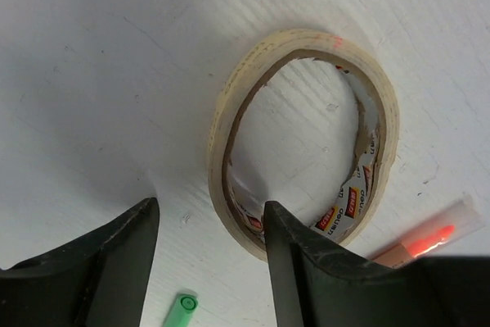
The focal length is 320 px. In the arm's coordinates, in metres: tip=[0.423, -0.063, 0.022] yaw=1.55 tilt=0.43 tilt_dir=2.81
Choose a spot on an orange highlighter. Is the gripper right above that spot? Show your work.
Orange highlighter: pixel (460, 220)
Spot straight below the gripper: (209, 201)
Error right in the image ≈ 0.136 m
Error up in the image ≈ -0.019 m
Image right, in the arm's axes = (cos(yaw), sin(yaw)) = (cos(1.55), sin(1.55)) = (0.021, 1.000)
Image up, in the arm's axes = (-sin(yaw), cos(yaw)) = (-1.000, 0.021)
Move = error right * image right + error up * image up = 0.136 * (0.021, 1.000) + (-0.019) * (-1.000, 0.021) = (0.022, 0.136) m
Goal = tip + move = (0.423, -0.063) + (0.022, 0.136) = (0.445, 0.073) m
Length of the move = sqrt(0.022^2 + 0.136^2) = 0.138 m
Lined up (within 0.02 m)? 0.138 >= 0.02, so no
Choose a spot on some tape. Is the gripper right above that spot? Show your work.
Tape: pixel (348, 215)
Spot straight below the gripper: (209, 201)
Error right in the image ≈ 0.064 m
Error up in the image ≈ -0.004 m
Image right, in the arm's axes = (cos(yaw), sin(yaw)) = (cos(1.55), sin(1.55)) = (0.021, 1.000)
Image up, in the arm's axes = (-sin(yaw), cos(yaw)) = (-1.000, 0.021)
Move = error right * image right + error up * image up = 0.064 * (0.021, 1.000) + (-0.004) * (-1.000, 0.021) = (0.005, 0.064) m
Goal = tip + move = (0.423, -0.063) + (0.005, 0.064) = (0.428, 0.001) m
Length of the move = sqrt(0.005^2 + 0.064^2) = 0.064 m
Lined up (within 0.02 m)? 0.064 >= 0.02, so no
